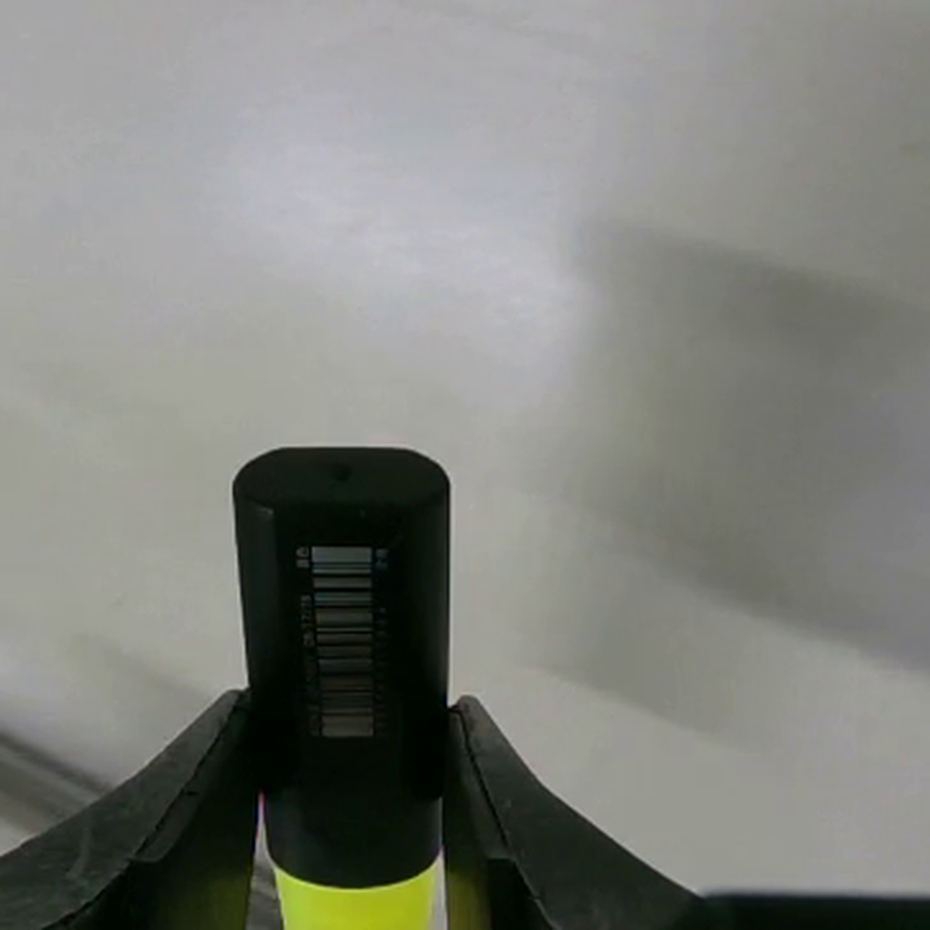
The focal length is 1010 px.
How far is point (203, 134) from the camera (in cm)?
18.4
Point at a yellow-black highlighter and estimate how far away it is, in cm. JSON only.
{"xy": [343, 527], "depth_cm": 11.5}
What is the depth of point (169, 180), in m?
0.194
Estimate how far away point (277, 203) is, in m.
0.187
